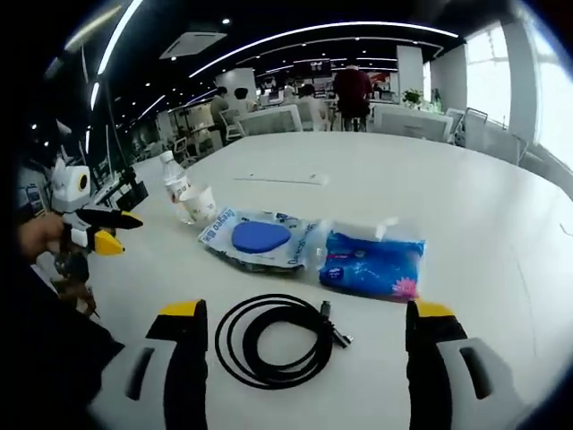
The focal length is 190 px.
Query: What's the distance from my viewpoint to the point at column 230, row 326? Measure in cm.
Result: Looks like 19.9 centimetres.
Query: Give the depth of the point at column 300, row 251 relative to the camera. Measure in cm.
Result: That's 27.6 centimetres.
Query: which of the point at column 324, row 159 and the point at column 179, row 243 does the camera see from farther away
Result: Farther: the point at column 324, row 159
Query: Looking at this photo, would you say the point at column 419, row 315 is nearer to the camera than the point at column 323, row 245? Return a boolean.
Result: true
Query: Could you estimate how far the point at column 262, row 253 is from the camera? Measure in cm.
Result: 29.3 centimetres.
